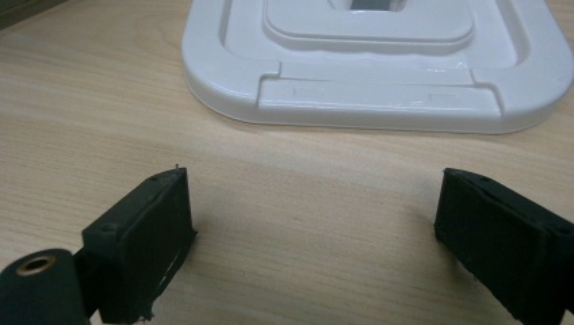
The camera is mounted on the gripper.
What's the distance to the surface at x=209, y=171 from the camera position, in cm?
roughly 11 centimeters
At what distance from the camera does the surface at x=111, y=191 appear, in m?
roughly 0.11 meters
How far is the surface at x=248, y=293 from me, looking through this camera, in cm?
roughly 9 centimeters
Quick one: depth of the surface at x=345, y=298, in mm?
roughly 90 millimeters
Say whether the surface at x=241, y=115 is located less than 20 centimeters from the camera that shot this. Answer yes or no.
yes
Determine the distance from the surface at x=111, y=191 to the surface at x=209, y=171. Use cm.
roughly 4 centimeters
